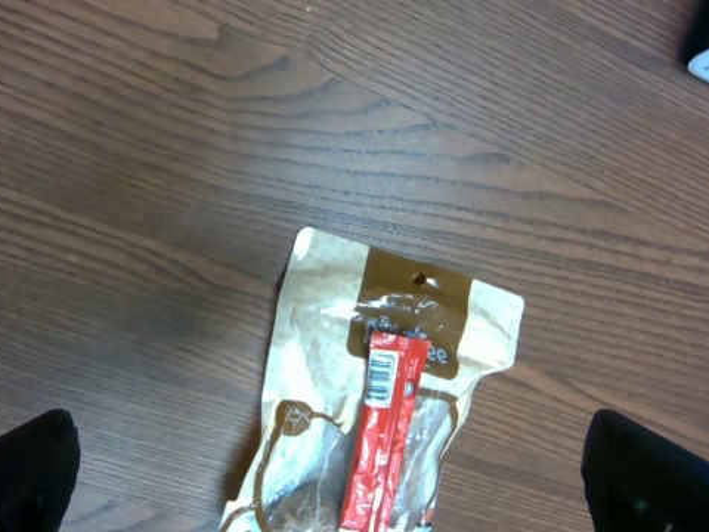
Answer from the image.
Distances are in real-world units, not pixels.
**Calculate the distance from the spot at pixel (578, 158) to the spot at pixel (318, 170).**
Around 16.6 centimetres

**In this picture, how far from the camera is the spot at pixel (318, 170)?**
Around 27.6 centimetres

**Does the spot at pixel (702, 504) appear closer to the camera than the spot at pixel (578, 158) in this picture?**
Yes

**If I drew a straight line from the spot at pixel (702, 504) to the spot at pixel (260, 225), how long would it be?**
Around 23.7 centimetres

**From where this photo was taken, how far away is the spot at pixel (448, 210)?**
Around 29.8 centimetres

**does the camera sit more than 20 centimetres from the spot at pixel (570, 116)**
Yes

